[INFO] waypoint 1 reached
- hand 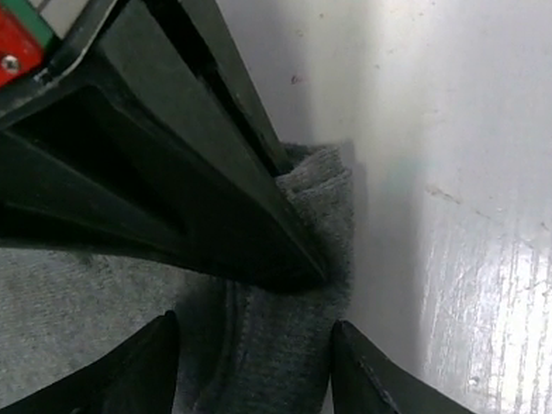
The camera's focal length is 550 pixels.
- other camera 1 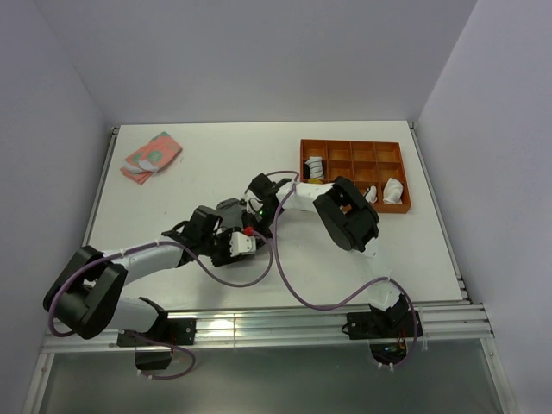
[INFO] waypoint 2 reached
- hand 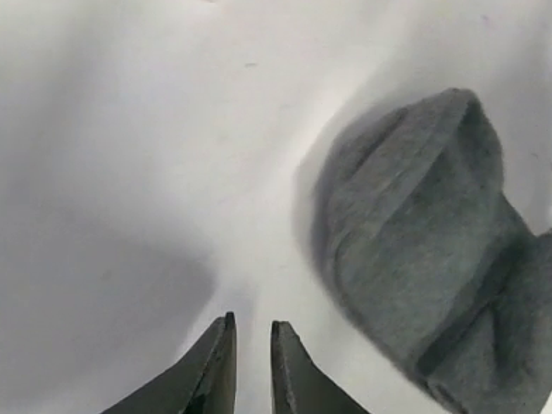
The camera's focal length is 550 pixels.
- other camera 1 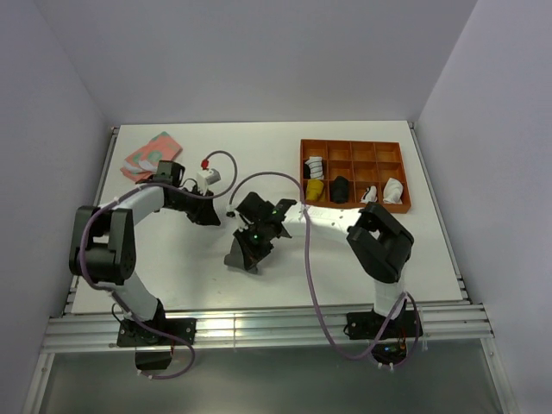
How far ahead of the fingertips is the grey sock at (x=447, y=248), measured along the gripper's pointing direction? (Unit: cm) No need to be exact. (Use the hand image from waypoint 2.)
6 cm

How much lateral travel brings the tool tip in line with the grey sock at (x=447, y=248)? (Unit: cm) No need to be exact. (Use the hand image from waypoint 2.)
right 7 cm

